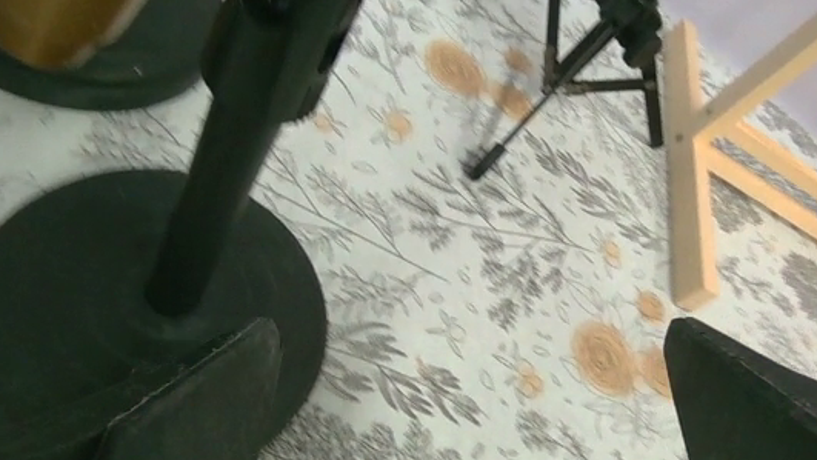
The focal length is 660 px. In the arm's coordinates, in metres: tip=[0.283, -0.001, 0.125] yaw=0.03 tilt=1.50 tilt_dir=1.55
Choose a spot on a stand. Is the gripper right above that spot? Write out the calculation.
Stand: pixel (140, 260)
Going straight down, the gripper lands at: (308, 457)
Offset right in the picture ≈ -0.071 m
Offset up in the picture ≈ 0.046 m
Picture right, in the arm's axes = (cos(yaw), sin(yaw)) = (cos(0.03), sin(0.03)) = (1.000, 0.030)
Picture up, in the arm's axes = (-sin(yaw), cos(yaw)) = (-0.030, 1.000)
Move = offset right · picture right + offset up · picture up = -0.071 · (1.000, 0.030) + 0.046 · (-0.030, 1.000) = (-0.072, 0.044) m
Goal = tip + move = (0.283, -0.001) + (-0.072, 0.044) = (0.211, 0.043) m
Distance to move = √((-0.072)² + 0.044²) = 0.084 m
Lined up (within 0.02 m)? 0.084 ≥ 0.02, so no
